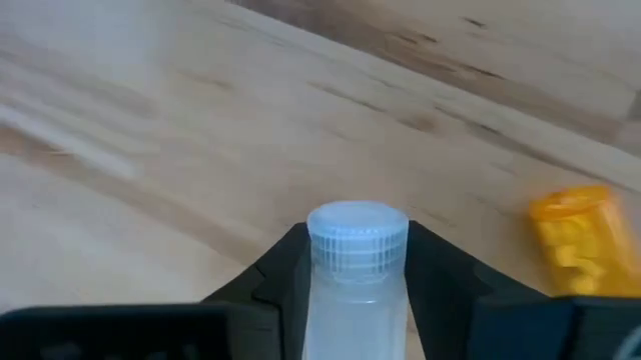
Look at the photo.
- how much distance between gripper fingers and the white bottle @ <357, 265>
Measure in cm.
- around 1.3 cm
